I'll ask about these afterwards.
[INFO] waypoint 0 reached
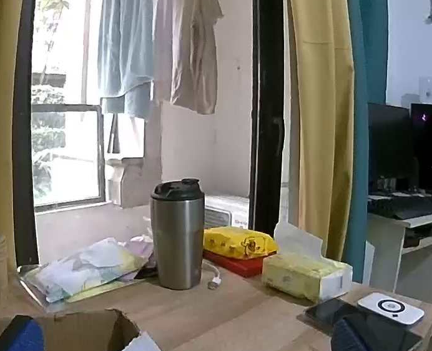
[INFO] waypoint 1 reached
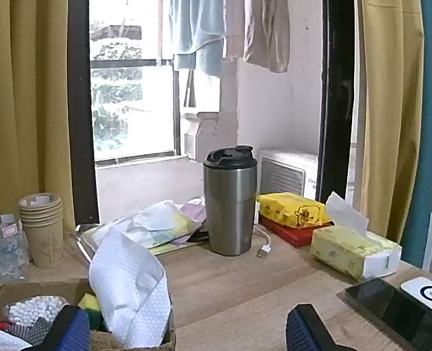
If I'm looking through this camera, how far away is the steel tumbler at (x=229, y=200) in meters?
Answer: 0.61 m
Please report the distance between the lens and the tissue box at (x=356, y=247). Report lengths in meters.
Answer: 0.53 m
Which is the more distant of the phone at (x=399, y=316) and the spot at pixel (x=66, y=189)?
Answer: the spot at pixel (x=66, y=189)
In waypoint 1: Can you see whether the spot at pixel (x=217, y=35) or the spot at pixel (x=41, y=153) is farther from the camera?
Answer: the spot at pixel (x=217, y=35)
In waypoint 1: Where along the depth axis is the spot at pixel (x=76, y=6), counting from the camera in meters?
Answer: 0.66 m
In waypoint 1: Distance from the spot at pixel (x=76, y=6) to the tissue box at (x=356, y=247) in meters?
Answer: 0.65 m
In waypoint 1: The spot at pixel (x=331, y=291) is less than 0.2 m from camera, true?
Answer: nope
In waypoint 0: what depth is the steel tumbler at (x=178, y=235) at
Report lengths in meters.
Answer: 0.59 m
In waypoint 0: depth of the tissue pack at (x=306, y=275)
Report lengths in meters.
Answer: 0.55 m
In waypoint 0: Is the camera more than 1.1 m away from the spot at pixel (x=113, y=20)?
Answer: yep
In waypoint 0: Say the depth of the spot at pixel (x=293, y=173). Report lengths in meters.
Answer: 1.08 m
